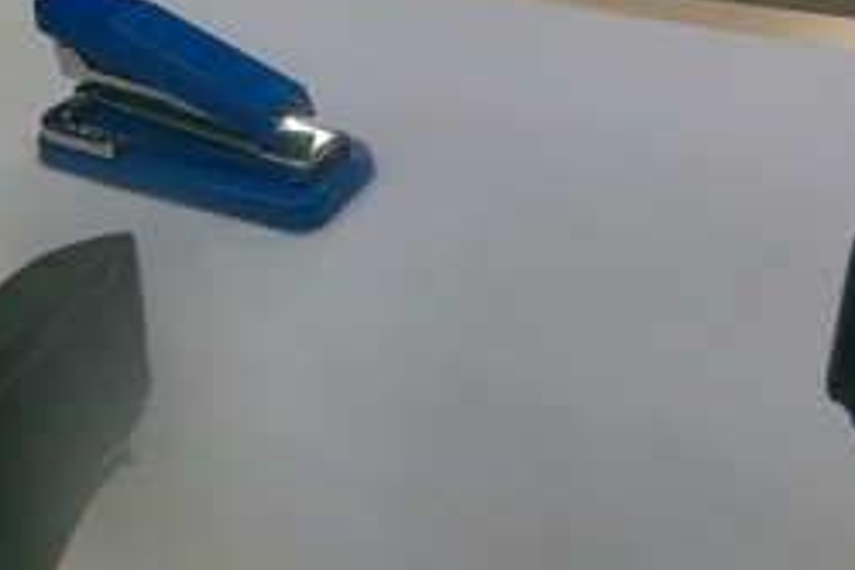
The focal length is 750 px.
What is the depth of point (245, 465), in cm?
17.8
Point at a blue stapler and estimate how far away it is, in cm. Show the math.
Location: (183, 125)
Endpoints: (174, 197), (217, 38)
Apparent span = √((217 - 174)² + (197 - 38)²) = 165 px
Actual span ≈ 5.9 cm
Distance = focal length · actual span / apparent span = 750 · 5.9 / 165 = 26.8 cm
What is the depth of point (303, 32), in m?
0.396
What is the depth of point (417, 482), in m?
0.173
